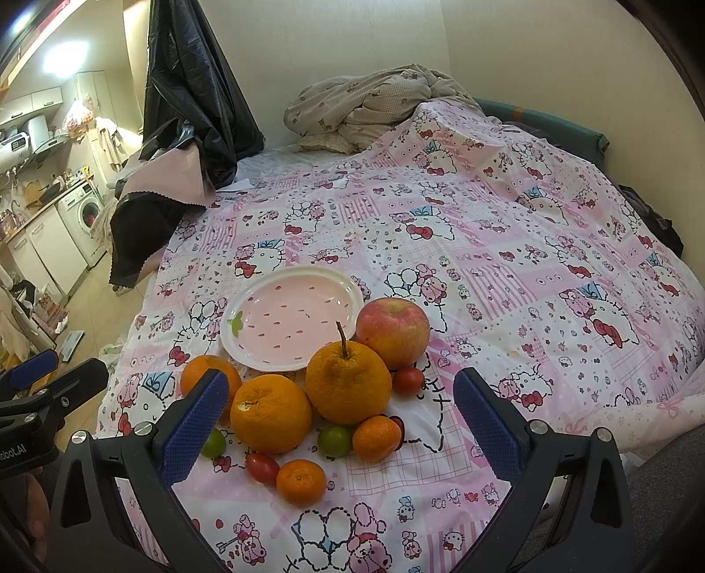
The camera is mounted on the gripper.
### Can you measure point 187,199 to the pink cartoon-print bedsheet near 507,265 in m?
0.704 m

### Please tell me the depth of point 422,195 as seen from the camera. In m, please.
0.603 m

